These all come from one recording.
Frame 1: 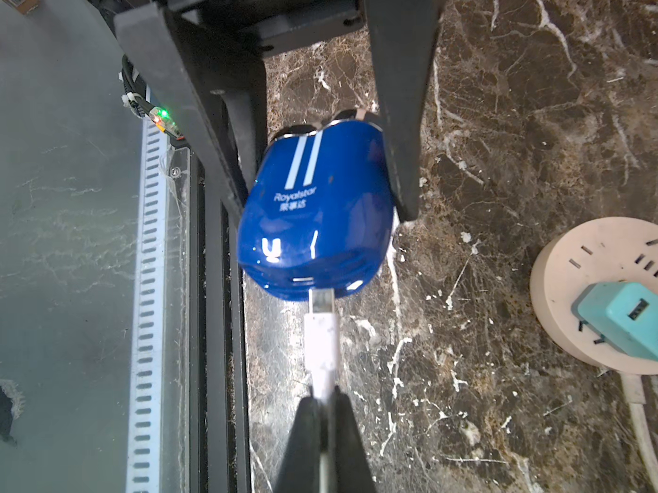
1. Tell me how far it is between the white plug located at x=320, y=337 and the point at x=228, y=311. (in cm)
25.9 cm
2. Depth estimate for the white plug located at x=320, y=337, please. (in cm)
9.2 cm
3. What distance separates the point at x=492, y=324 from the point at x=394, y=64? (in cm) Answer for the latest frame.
23.8 cm
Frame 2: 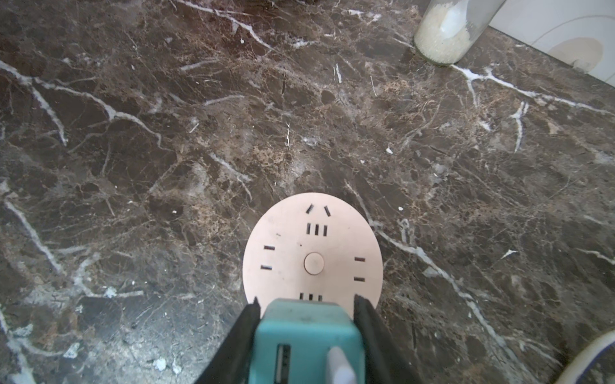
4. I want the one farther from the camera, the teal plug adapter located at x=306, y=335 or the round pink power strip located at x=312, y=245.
the round pink power strip
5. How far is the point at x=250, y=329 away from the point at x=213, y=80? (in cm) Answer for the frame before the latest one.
24.4 cm
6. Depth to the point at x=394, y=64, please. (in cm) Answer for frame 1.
8.7 cm
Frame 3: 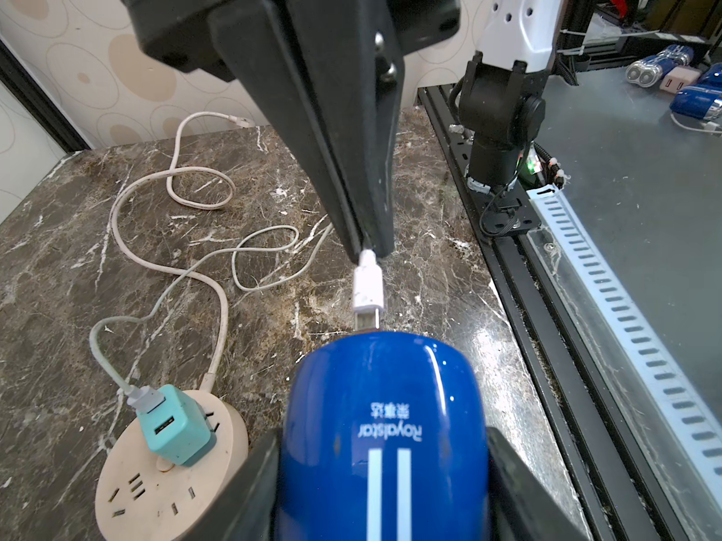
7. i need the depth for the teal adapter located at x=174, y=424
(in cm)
21.5 cm
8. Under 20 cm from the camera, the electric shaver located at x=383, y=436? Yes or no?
yes
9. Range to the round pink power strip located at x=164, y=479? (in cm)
23.9 cm
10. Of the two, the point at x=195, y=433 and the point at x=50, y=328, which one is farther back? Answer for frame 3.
the point at x=50, y=328
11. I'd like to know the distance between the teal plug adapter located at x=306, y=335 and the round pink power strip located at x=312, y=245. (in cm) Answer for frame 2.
8.2 cm
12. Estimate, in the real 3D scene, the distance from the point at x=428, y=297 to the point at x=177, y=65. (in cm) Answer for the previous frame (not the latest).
32.9 cm
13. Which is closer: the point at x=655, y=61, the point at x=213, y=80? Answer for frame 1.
the point at x=213, y=80
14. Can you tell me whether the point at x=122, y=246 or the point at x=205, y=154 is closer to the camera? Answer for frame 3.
the point at x=122, y=246
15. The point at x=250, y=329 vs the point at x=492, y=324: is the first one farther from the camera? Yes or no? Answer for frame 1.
yes
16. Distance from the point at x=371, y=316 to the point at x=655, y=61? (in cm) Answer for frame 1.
32.3 cm
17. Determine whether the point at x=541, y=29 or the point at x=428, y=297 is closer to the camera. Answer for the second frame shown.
the point at x=428, y=297
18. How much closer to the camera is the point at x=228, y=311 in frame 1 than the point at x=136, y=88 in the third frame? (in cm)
29.3 cm
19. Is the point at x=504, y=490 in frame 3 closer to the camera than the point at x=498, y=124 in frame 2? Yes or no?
yes
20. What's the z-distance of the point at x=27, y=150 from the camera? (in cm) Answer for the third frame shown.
60.5 cm
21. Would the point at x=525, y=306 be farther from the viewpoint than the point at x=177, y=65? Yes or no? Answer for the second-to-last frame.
no
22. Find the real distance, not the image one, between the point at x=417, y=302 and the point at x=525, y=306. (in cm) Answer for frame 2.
9.3 cm
